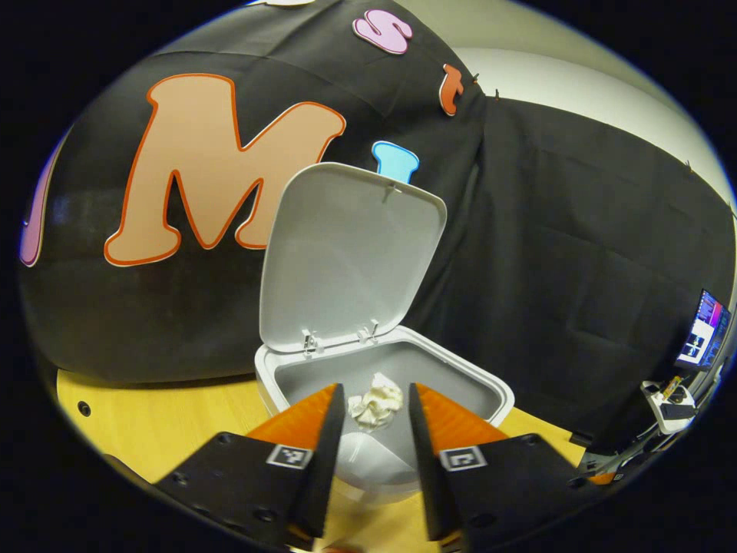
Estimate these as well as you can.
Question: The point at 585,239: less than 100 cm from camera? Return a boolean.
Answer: True

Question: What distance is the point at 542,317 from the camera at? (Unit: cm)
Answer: From the lens, the point at 542,317 is about 55.4 cm away.

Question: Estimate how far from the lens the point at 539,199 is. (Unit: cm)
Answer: The depth of the point at 539,199 is 54.3 cm.

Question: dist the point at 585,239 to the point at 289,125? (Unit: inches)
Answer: The point at 289,125 lies at a distance from the point at 585,239 of about 28.9 in.

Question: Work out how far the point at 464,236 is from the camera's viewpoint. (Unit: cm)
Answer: The point at 464,236 sits 70.3 cm from the camera.

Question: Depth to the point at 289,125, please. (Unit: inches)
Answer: Measured from the camera, the point at 289,125 is 11.4 in away.

